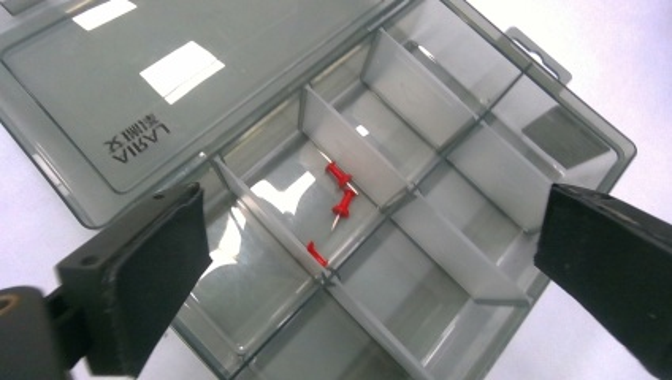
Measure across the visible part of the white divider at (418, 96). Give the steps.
Real span ≈ 6.0 cm
Edges: (371, 52), (458, 133)
Span in the image = √((458 − 371)² + (133 − 52)²) = 119 px
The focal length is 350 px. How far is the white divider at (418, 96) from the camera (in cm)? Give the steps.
Depth = focal length × real span / span in the image = 350 × 6.0 / 119 = 17.6 cm
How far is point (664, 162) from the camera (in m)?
0.218
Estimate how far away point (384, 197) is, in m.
0.163
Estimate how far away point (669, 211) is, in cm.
20.7
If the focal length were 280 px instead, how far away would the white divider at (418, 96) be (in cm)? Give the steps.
Depth = focal length × real span / span in the image = 280 × 6.0 / 119 = 14.1 cm
